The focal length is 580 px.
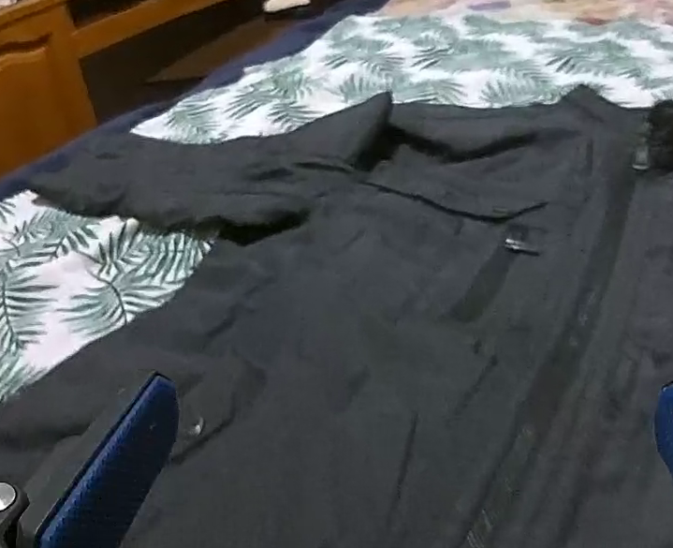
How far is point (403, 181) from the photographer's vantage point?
45.8 cm

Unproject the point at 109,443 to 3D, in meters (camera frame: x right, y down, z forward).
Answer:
(-0.040, 0.030, 0.092)

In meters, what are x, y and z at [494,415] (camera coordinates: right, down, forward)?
(0.071, 0.066, 0.253)

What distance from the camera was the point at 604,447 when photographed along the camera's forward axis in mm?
220

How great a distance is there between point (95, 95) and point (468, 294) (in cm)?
130.2

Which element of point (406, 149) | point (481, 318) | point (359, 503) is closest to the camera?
point (359, 503)

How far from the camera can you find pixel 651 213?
14.80 inches

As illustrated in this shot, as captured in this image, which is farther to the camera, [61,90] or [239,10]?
[239,10]

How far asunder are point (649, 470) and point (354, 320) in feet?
0.601

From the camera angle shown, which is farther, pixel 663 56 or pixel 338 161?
pixel 663 56

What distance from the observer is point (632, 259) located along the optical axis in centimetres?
34.0

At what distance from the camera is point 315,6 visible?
133.1 cm

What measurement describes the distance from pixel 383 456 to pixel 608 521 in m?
0.099

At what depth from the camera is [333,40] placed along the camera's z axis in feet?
3.355

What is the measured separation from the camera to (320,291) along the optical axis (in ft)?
1.184

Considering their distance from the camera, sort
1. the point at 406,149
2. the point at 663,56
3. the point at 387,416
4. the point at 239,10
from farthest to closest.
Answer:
the point at 239,10, the point at 663,56, the point at 406,149, the point at 387,416

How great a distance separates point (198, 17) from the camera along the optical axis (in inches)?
62.91

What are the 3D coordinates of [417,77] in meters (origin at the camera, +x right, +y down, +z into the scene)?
(0.107, -0.265, 0.743)

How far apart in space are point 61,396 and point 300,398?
14.0 centimetres

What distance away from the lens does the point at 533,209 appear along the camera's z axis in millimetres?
410

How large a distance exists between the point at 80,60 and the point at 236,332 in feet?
4.003

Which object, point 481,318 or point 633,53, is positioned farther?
point 633,53

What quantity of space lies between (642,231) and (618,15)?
832 mm
